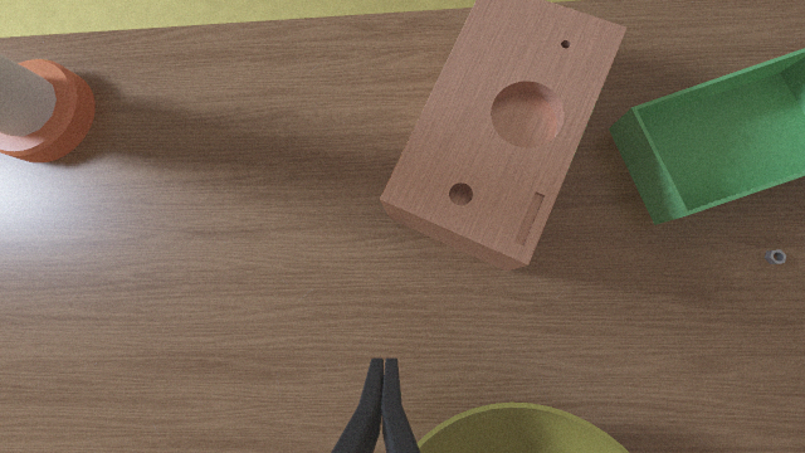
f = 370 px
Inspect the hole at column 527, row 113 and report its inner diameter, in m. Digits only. 0.045
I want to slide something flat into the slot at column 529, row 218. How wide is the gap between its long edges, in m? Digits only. 0.006
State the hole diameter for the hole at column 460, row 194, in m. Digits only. 0.015
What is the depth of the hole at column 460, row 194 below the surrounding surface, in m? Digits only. 0.016
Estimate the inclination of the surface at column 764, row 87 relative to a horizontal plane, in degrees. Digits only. 1
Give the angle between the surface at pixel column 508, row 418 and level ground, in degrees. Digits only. 49
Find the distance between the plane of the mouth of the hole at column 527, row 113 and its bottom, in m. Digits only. 0.013
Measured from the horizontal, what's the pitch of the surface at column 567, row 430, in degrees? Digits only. 51
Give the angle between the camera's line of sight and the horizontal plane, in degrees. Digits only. 79
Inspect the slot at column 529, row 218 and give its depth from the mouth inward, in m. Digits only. 0.004
